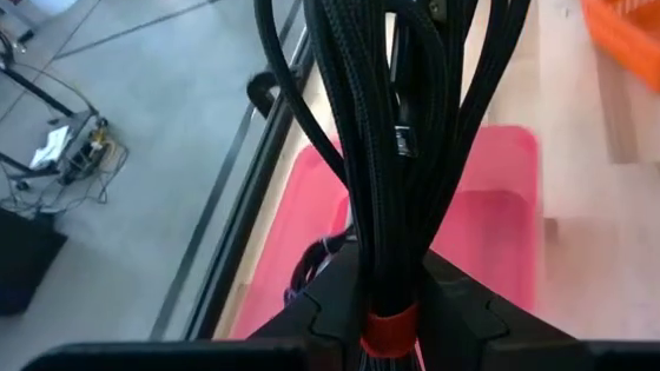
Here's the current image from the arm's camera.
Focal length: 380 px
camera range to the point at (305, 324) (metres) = 0.06
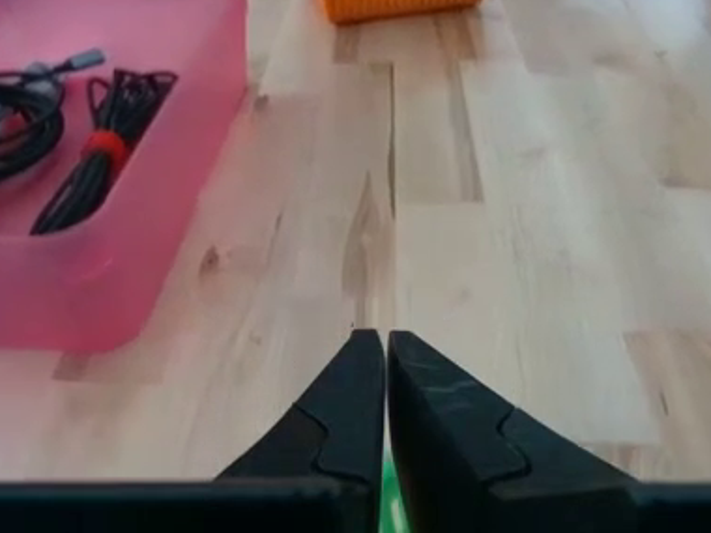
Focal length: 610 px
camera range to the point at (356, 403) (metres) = 0.08
